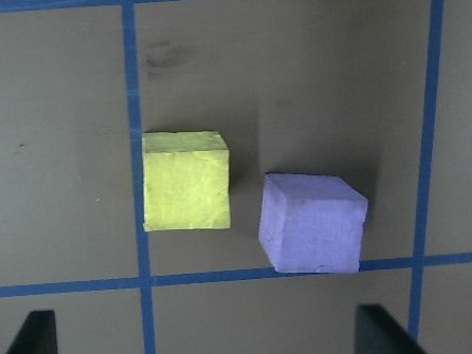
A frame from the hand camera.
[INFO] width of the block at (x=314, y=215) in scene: 80 millimeters
